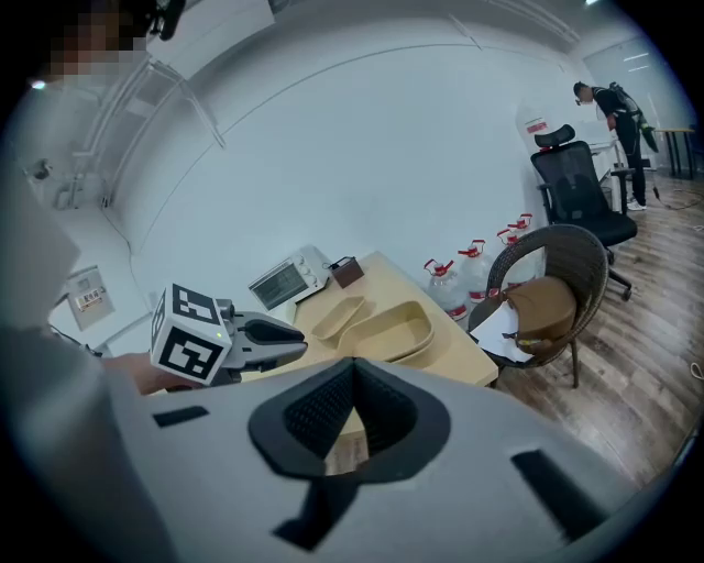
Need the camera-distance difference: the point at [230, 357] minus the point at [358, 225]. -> -89.5 centimetres
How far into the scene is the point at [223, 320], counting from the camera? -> 17.0 centimetres
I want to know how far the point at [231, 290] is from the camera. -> 115.8 centimetres
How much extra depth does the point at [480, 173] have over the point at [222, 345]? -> 79.7 centimetres
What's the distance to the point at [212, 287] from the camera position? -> 115.4 centimetres
